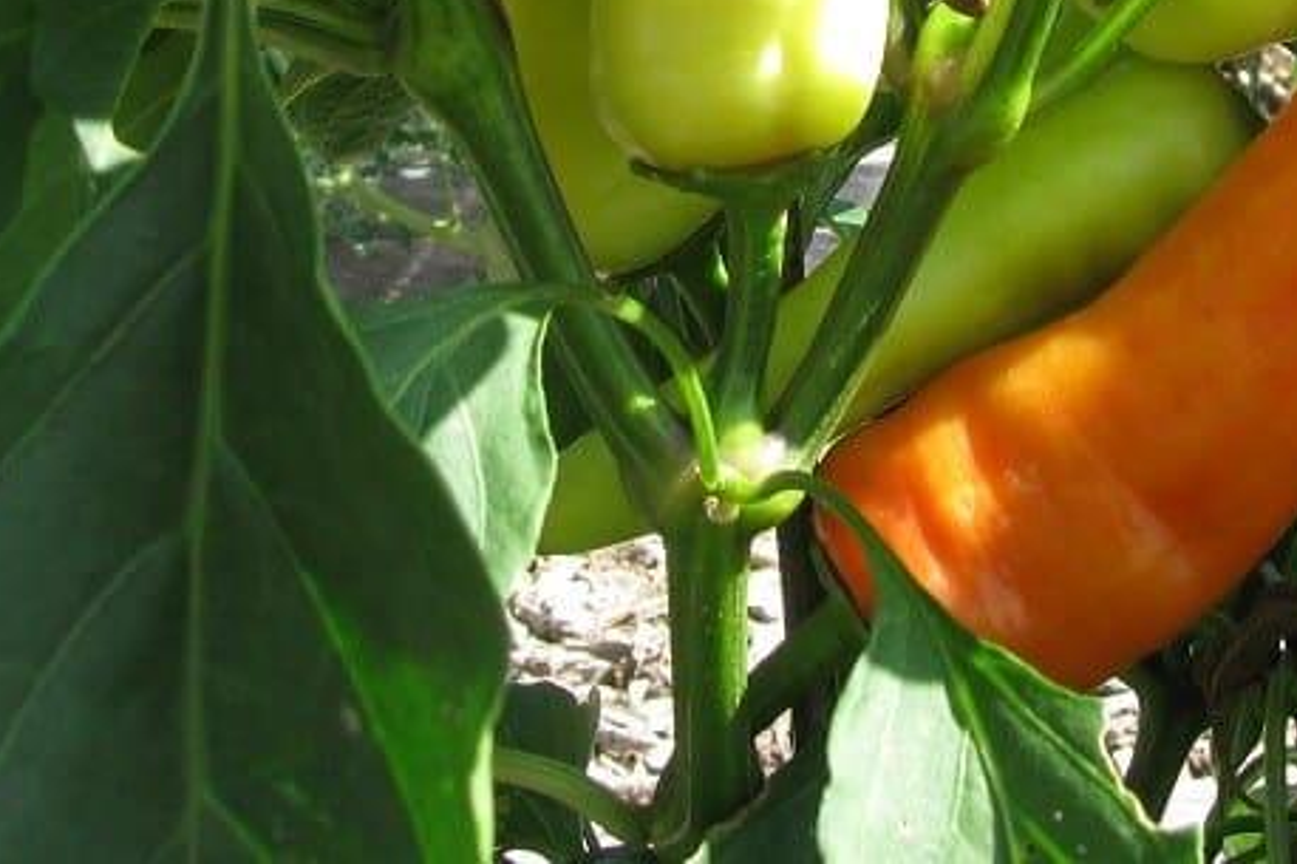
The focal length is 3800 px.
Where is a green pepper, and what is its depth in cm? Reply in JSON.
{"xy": [989, 256], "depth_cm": 49.6}
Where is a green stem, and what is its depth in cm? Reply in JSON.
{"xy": [485, 63], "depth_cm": 43.5}
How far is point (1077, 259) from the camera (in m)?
0.502
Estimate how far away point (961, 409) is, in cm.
48.0
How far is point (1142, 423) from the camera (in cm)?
47.6
